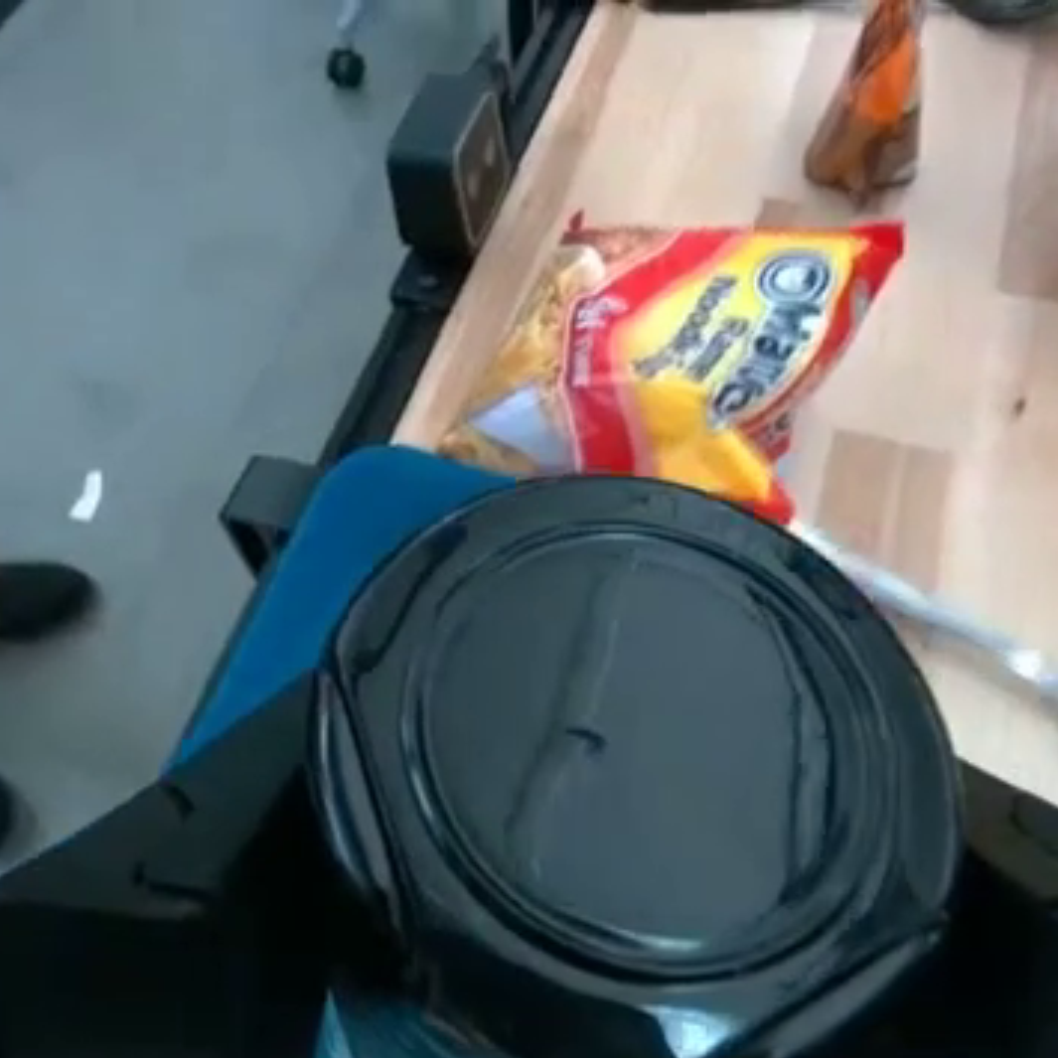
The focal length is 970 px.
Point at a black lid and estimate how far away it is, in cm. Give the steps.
Position in the image: (636, 770)
Endpoints: (317, 773), (955, 773)
Span in pixels = 955 - 317 = 638 px
Real span ≈ 4.3 cm
Depth = focal length * real span / span in pixels = 970 * 4.3 / 638 = 6.5 cm
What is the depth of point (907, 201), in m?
0.37
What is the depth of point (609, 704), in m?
0.07
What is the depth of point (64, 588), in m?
1.23
